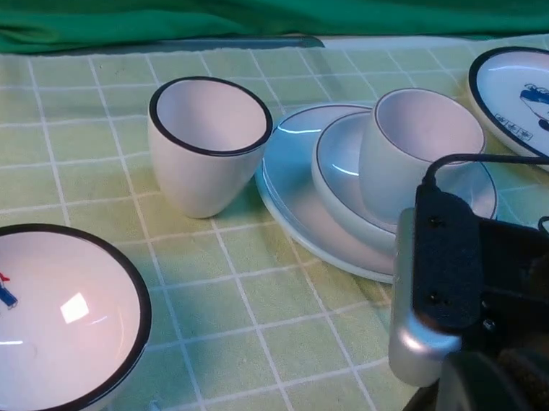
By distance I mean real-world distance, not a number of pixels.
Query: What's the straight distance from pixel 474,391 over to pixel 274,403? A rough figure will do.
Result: 277mm
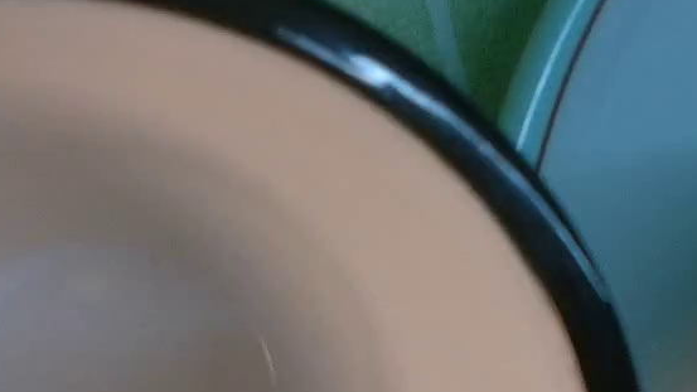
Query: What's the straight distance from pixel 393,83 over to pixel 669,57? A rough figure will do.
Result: 78mm
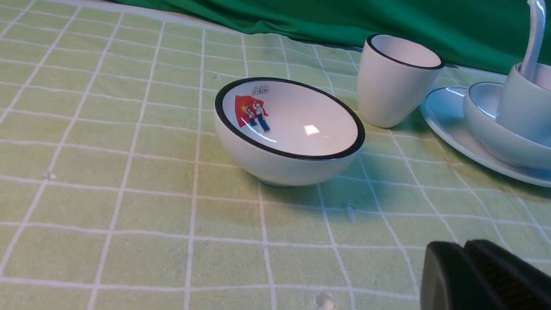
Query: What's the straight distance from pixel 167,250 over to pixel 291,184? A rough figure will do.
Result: 93mm
